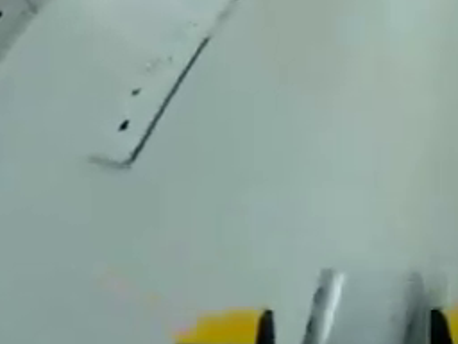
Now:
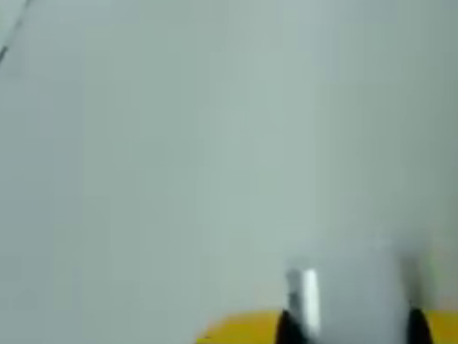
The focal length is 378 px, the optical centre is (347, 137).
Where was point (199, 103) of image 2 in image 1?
out of view
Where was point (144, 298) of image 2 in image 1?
out of view
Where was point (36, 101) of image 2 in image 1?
[315, 85]
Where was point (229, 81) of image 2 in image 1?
out of view
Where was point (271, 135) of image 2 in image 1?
out of view
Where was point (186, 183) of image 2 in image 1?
out of view
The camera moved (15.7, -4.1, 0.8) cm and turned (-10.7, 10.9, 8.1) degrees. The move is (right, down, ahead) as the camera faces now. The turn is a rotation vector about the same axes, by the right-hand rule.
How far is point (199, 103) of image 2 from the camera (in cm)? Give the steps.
Same point in image 1: out of view, so can't triangulate
Depth ≈ 18.0 cm
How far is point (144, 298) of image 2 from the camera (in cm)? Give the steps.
Same point in image 1: out of view, so can't triangulate
Depth ≈ 14.4 cm
